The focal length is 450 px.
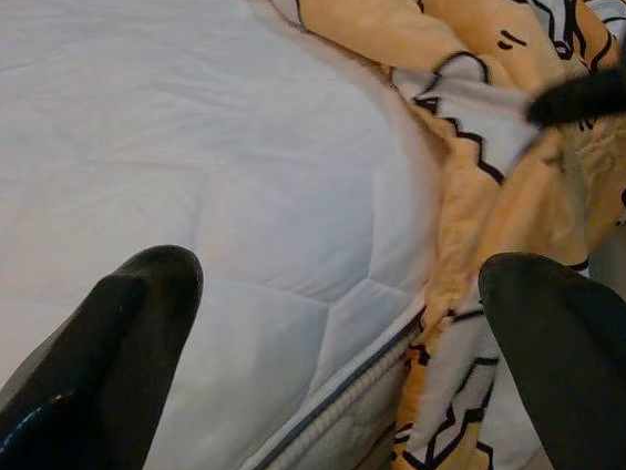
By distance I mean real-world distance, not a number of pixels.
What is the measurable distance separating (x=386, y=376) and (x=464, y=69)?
249 mm

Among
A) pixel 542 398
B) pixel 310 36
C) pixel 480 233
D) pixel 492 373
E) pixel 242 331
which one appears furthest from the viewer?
pixel 310 36

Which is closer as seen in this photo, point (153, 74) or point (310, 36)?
point (153, 74)

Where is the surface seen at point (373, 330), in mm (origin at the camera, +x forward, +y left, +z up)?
(320, -43, -67)

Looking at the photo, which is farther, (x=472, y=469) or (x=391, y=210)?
(x=472, y=469)

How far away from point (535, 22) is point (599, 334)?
1.438ft

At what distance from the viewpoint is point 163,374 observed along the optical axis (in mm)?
84

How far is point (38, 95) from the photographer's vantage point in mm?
380

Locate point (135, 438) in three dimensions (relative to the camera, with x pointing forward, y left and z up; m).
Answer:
(0.073, 0.029, -0.033)

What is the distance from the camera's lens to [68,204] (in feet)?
0.974

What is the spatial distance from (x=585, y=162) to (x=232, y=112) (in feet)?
1.205

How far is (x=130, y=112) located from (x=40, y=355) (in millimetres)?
352

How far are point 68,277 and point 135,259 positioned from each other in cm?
20.4

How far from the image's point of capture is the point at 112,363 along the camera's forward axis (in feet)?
0.205

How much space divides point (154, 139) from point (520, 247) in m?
0.291

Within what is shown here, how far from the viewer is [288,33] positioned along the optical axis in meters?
0.497

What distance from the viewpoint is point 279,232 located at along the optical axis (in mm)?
307

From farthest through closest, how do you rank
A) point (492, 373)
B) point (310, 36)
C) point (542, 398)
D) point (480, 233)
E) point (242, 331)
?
point (310, 36) → point (492, 373) → point (480, 233) → point (242, 331) → point (542, 398)

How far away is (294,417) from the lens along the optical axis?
278 mm

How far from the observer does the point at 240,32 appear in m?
0.492

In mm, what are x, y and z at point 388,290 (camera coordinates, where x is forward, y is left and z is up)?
(328, -54, -40)

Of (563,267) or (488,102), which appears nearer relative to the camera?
(563,267)

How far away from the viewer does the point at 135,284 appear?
7.6cm
